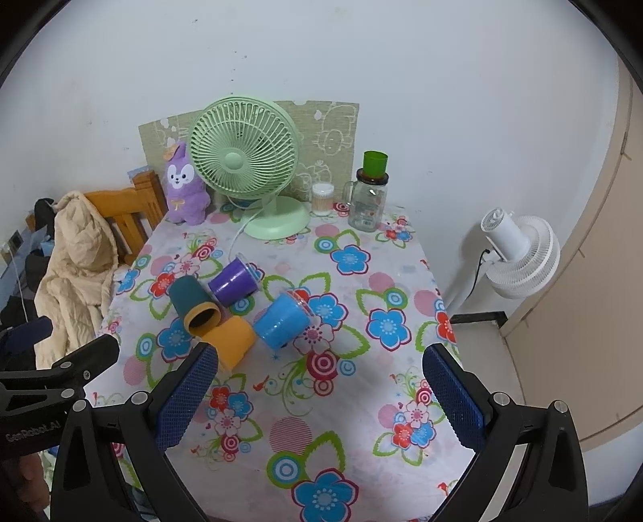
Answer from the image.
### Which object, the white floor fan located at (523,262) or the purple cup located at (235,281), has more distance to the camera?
the white floor fan

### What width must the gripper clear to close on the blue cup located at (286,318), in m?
0.084 metres

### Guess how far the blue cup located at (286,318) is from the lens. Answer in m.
0.353 metres

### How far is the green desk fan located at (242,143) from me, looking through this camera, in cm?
35.7 centimetres

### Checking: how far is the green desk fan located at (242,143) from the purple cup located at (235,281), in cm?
23.5 centimetres

